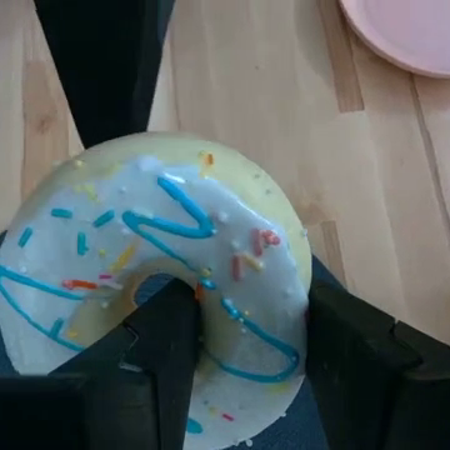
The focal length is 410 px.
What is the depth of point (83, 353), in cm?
6.3
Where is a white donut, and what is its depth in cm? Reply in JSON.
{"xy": [160, 204], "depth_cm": 8.2}
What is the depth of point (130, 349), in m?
0.07
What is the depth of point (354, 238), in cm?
33.0
